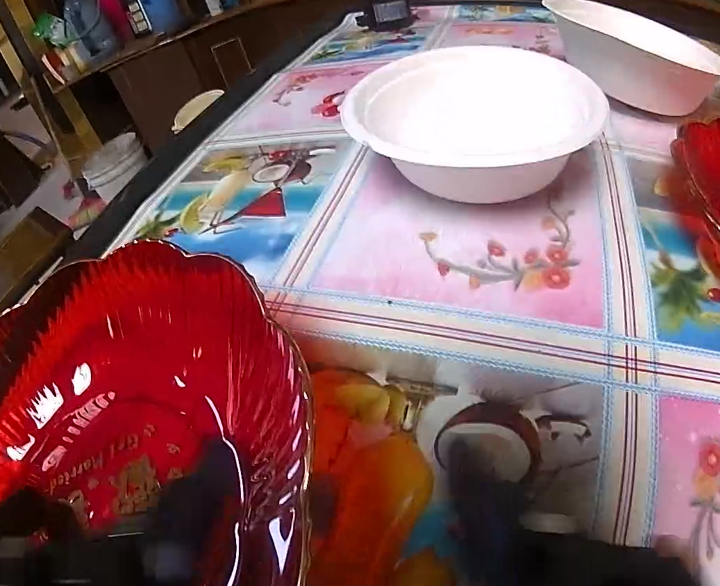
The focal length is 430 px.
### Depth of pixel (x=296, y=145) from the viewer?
277 millimeters

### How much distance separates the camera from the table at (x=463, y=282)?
170 millimeters

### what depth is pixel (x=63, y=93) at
1464 millimeters

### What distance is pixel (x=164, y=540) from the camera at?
66 millimeters

